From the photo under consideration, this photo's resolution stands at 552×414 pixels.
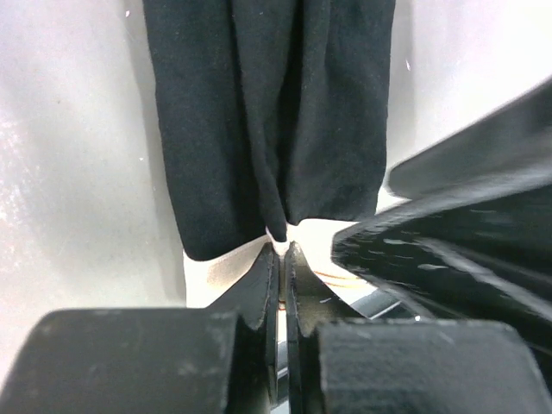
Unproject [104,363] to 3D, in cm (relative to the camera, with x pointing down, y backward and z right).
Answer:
(1.5, -3.1, -1.6)

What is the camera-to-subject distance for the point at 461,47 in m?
0.182

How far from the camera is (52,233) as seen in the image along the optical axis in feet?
0.381

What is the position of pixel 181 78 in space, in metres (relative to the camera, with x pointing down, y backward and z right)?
(-0.046, -0.120, -0.035)

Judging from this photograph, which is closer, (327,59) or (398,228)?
(398,228)

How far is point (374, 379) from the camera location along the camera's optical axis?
0.030 meters

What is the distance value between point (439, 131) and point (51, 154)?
18.8 cm

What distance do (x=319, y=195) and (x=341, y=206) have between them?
0.014 metres

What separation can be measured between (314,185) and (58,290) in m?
0.108

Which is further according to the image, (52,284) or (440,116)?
(440,116)

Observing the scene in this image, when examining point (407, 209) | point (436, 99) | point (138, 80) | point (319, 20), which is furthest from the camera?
point (436, 99)

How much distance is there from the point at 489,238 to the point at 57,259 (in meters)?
0.136

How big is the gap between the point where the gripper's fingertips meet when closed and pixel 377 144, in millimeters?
71

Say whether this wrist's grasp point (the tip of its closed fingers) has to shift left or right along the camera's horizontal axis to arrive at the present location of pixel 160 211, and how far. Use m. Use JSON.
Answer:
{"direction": "left", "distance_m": 0.048}

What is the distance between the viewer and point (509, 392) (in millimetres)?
29

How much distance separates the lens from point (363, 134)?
0.162 metres

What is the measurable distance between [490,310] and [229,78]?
11.6cm

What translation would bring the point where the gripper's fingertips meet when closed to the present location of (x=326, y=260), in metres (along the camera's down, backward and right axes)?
(0.006, -0.010, 0.021)

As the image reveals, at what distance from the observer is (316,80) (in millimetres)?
141

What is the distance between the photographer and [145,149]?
123 millimetres

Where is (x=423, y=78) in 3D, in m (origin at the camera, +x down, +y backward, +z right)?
(-0.068, -0.176, 0.075)

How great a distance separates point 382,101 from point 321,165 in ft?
0.153

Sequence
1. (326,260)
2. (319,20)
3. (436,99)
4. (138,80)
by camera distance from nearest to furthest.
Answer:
(138,80) → (319,20) → (326,260) → (436,99)

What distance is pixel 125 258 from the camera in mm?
130

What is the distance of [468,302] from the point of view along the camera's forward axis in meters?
0.090

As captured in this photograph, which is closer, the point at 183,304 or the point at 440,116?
the point at 183,304

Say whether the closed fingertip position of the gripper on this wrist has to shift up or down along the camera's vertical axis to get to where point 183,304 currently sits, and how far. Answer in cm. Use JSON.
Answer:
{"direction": "down", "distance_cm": 2.3}
